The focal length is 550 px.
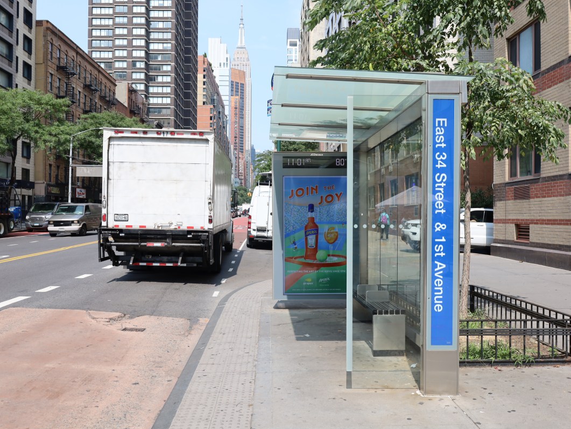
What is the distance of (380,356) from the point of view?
19.8 ft

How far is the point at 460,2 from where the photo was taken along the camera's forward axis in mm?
7231

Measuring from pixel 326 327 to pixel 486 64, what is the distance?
4.17 m

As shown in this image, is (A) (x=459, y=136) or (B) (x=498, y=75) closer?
(A) (x=459, y=136)

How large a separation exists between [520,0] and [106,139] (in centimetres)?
882

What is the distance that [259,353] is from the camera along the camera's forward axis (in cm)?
634

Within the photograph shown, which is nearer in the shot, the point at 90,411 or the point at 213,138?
the point at 90,411

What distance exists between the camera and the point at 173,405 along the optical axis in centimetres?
483

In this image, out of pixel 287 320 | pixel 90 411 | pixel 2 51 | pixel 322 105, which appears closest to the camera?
pixel 90 411

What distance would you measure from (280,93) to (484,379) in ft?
11.9

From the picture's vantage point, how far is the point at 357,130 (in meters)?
7.43

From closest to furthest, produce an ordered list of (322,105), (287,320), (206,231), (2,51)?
1. (322,105)
2. (287,320)
3. (206,231)
4. (2,51)

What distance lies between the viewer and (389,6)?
8153 millimetres

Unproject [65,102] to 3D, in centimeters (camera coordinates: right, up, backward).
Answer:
(-1673, 855, -4111)

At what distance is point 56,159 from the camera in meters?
59.4

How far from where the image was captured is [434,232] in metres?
4.86

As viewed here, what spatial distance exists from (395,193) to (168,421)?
350cm

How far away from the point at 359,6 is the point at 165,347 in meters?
5.45

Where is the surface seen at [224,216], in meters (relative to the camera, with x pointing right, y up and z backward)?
(-1.83, -0.07, -16.38)

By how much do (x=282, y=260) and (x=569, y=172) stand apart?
10.0 m

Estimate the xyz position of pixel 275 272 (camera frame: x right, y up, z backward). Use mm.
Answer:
(-171, -963, -9069)

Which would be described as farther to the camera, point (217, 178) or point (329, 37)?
point (217, 178)

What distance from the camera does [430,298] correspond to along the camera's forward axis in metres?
4.89
